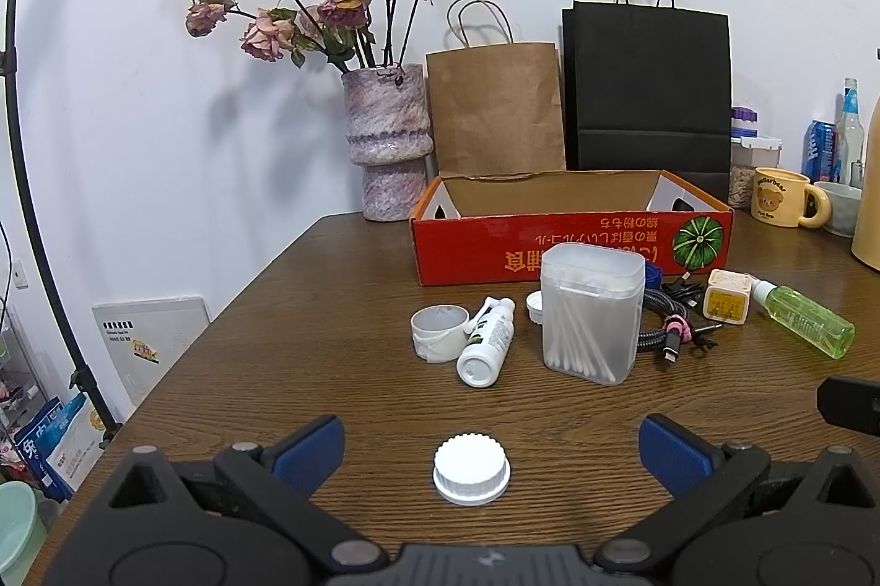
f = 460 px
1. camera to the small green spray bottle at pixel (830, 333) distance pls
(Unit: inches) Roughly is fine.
~12 in.
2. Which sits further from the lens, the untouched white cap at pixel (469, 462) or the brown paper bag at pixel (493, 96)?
The brown paper bag.
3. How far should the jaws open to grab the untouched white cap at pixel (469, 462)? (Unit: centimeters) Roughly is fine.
~4 cm.
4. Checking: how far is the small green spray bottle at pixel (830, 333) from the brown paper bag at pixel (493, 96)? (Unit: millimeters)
~575 mm.
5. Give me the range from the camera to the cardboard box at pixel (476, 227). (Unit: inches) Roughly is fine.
~17 in.
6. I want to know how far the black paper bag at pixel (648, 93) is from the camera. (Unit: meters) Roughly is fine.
~0.62 m.
